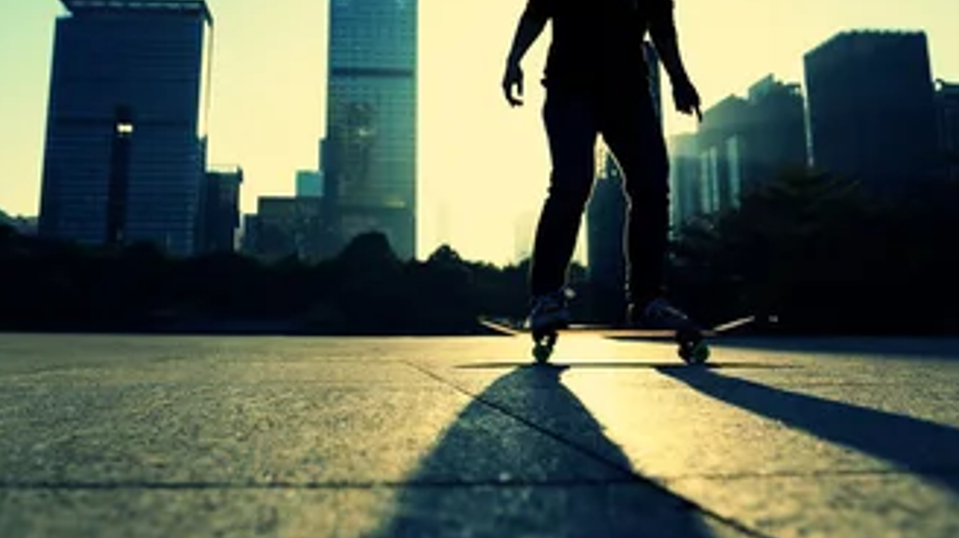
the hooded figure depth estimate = 10.7 feet
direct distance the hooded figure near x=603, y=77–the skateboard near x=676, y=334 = 2.7 feet
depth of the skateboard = 10.3 feet
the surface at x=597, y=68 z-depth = 10.7 feet
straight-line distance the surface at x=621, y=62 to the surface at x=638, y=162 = 1.0 feet
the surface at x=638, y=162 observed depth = 10.6 feet
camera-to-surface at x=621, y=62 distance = 10.7 feet
